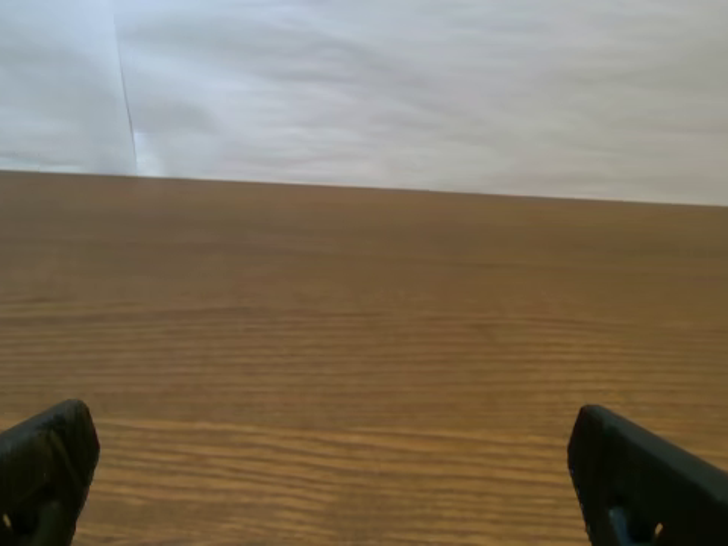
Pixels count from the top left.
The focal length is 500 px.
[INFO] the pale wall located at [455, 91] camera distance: 59 centimeters
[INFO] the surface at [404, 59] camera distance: 56 centimeters
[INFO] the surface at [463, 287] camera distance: 47 centimeters
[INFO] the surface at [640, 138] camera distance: 64 centimeters
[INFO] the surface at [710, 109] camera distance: 62 centimeters
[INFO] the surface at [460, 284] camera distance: 47 centimeters
